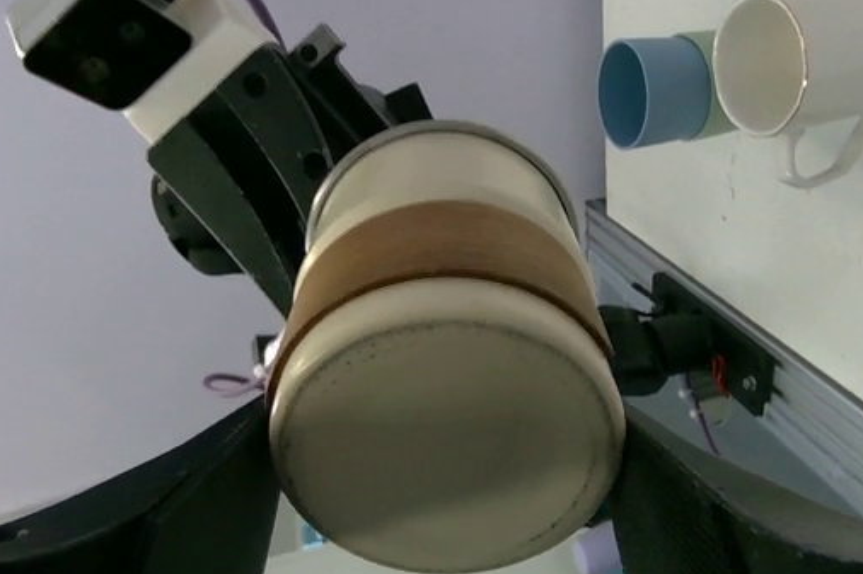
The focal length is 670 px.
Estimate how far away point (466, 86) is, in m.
0.845
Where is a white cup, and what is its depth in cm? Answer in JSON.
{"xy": [804, 55], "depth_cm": 35.6}
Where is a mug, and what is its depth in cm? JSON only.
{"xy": [449, 413], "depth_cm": 10.1}
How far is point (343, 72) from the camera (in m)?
0.221
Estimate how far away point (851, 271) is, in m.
0.515
